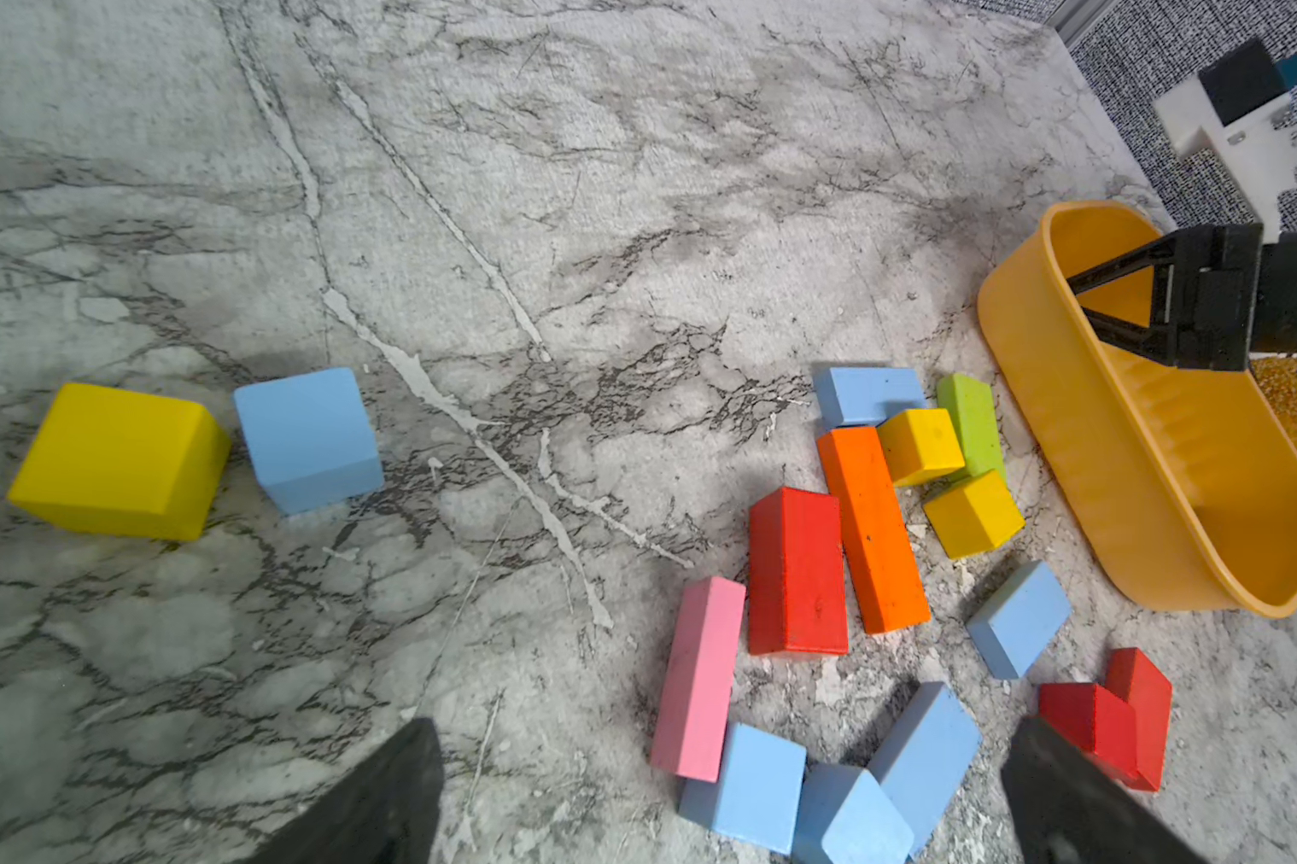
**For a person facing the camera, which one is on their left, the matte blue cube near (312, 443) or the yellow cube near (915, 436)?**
the yellow cube

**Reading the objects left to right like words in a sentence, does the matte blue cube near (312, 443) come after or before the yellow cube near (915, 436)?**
before

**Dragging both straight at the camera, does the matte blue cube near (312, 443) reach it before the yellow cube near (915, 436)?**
yes

